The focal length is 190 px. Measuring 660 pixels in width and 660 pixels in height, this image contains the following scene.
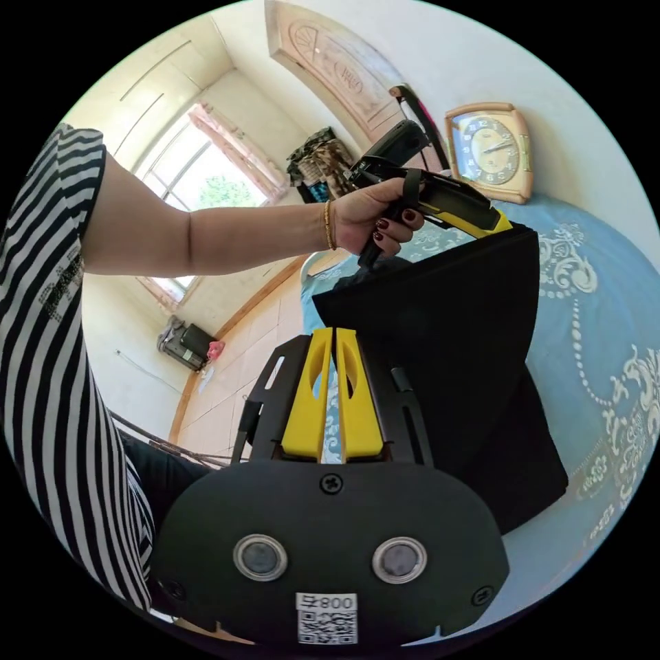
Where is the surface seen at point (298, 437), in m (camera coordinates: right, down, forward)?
(-0.012, 0.036, 0.061)

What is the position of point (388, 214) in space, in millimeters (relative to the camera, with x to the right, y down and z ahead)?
(59, -126, 174)

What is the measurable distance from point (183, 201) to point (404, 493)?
2838 millimetres

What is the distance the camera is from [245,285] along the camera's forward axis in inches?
84.34

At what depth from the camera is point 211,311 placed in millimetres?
2261

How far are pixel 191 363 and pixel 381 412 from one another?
2978 millimetres

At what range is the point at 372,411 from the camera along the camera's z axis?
7.0cm

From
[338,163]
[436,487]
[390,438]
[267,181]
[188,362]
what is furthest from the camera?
[188,362]

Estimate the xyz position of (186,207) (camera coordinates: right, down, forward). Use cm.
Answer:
(-171.1, -151.0, 158.6)

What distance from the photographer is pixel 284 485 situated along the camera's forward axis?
4.3cm

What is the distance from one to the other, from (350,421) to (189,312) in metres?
2.914

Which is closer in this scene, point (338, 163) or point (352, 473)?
point (352, 473)

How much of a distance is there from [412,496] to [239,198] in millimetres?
2477

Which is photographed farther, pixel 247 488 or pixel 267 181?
pixel 267 181

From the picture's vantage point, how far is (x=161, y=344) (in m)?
1.975

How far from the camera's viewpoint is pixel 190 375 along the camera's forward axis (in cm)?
230.5

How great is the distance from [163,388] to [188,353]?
60.1cm

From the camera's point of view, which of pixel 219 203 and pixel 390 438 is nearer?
pixel 390 438

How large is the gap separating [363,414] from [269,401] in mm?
37

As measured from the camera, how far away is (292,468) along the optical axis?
4.7 centimetres

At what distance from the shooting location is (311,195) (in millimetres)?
1407

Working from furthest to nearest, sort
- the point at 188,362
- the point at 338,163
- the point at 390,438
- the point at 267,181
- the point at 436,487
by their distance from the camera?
the point at 188,362 → the point at 267,181 → the point at 338,163 → the point at 390,438 → the point at 436,487

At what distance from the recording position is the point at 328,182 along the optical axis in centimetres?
112.6
